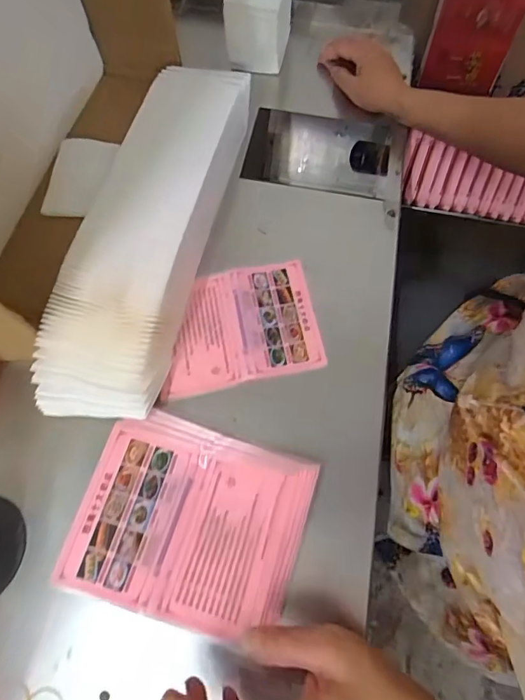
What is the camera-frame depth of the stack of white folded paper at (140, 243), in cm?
46.1
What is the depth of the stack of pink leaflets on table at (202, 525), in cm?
36.1
